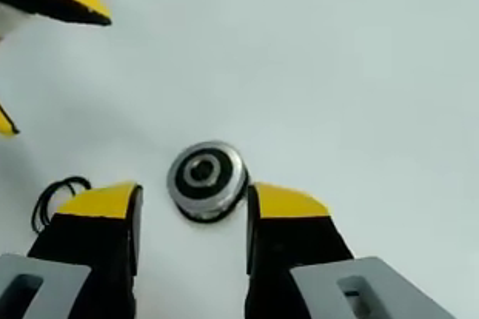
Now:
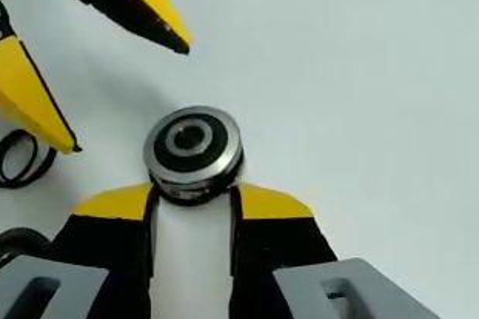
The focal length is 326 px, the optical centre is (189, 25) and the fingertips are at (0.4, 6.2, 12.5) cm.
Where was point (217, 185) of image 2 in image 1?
[230, 204]
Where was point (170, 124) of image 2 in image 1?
[185, 160]
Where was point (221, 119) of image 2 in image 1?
[225, 151]
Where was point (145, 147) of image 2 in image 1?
[168, 180]
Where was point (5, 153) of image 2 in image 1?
[49, 199]
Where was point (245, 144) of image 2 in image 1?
[248, 165]
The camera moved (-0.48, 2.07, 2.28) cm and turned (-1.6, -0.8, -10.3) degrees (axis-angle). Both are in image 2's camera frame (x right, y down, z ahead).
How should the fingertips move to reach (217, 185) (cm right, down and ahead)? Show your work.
Same point in image 1: (230, 204)
Lens distortion: too large to triangulate
Estimated depth: about 11.9 cm
Right of the camera: about 1.1 cm
Down from the camera: about 6.4 cm
Offset = (right, down, depth) - fingertips = (1.1, 6.4, 11.9) - (0.4, 6.2, 12.5) = (0.7, 0.2, -0.6) cm
Is that point where the fingertips would close? yes
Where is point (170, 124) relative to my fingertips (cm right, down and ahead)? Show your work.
Same point in image 1: (185, 160)
Lens distortion: too large to triangulate
Estimated depth: about 14.0 cm
Right of the camera: about -0.9 cm
Down from the camera: about 4.4 cm
Offset = (right, down, depth) - fingertips = (-0.9, 4.4, 14.0) - (0.4, 6.2, 12.5) = (-1.3, -1.8, 1.5) cm
Is that point where the fingertips would close? maybe
